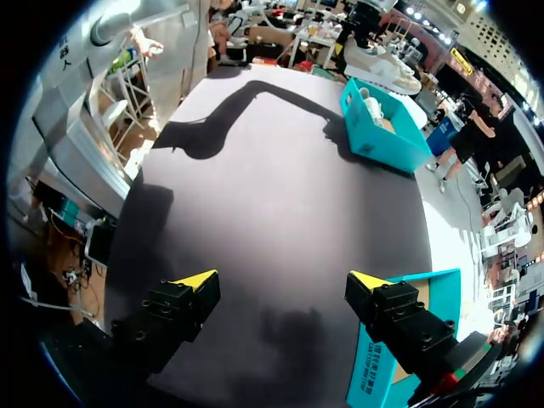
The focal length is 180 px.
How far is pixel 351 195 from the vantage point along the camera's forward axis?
1.582 ft

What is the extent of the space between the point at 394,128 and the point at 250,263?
2.860ft

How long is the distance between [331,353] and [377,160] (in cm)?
61.2

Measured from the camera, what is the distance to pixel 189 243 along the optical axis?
346mm

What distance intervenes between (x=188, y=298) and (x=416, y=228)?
0.653 metres

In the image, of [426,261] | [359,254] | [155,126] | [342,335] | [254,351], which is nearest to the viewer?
[254,351]

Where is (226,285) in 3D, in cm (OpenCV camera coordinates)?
(-11.8, 15.6, 33.1)

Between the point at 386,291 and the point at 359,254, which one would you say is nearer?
the point at 386,291

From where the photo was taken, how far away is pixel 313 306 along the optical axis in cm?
34.5

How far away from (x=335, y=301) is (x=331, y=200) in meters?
0.255

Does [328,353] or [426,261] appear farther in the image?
[426,261]

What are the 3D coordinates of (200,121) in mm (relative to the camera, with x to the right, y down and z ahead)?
(-276, -288, 492)

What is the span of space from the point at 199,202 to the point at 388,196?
0.552m

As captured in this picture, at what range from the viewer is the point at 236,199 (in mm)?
410

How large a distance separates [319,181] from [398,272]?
0.350 meters

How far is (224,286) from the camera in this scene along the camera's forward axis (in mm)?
328

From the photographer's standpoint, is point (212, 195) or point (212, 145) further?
point (212, 145)

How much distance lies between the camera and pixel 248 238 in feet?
1.246

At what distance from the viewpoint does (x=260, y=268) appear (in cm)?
35.9

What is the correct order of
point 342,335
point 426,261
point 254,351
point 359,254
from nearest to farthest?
1. point 254,351
2. point 342,335
3. point 359,254
4. point 426,261

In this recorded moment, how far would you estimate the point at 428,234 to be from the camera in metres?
0.497

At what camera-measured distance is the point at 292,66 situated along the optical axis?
2051 millimetres

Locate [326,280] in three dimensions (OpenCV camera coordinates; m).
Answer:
(0.096, 0.162, 0.373)
